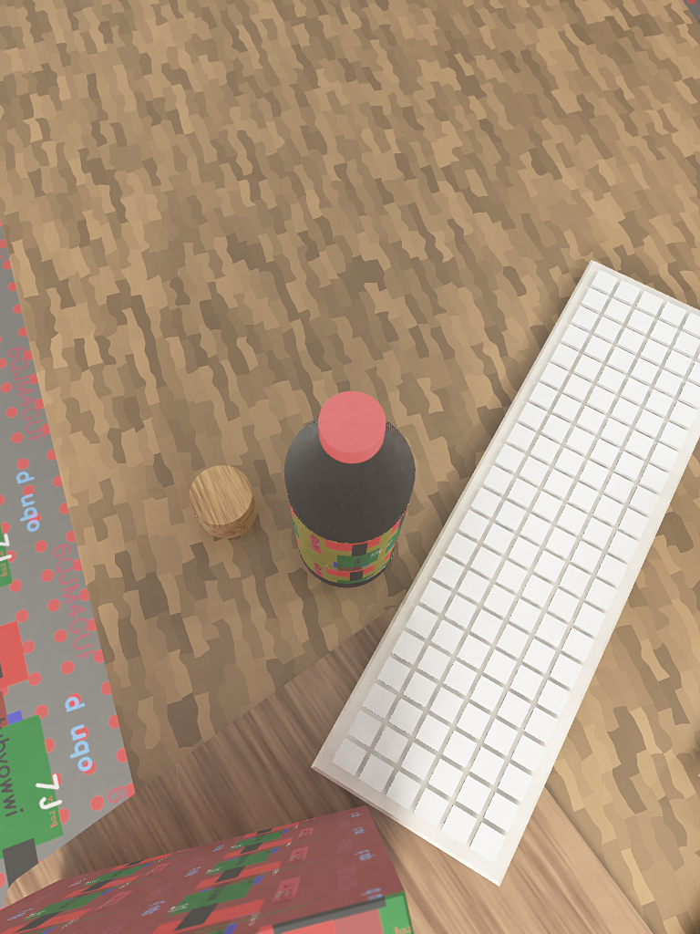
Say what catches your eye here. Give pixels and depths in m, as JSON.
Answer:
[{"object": "keyboard", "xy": [527, 578], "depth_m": 0.498}, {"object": "bottle", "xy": [348, 490], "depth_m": 0.355}]

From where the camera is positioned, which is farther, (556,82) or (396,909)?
(556,82)

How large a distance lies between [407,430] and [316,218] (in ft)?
0.672

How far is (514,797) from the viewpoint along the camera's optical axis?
44.8cm

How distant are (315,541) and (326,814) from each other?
0.179 meters

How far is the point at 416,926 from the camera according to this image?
43.8cm

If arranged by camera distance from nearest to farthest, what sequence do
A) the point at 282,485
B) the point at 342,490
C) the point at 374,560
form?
the point at 342,490
the point at 374,560
the point at 282,485

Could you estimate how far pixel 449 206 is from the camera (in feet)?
2.044

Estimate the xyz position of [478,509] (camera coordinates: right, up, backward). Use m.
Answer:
(0.089, -0.029, -0.511)

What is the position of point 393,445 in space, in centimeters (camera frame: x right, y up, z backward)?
(2.1, 1.1, -36.5)

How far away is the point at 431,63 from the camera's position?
2.227 feet

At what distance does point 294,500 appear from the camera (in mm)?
378

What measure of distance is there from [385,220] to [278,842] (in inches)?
18.48

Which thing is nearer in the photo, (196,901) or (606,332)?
(196,901)

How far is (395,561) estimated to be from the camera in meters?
0.517

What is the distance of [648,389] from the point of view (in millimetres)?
545

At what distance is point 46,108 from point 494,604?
0.571 metres

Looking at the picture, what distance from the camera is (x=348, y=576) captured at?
47.5 centimetres
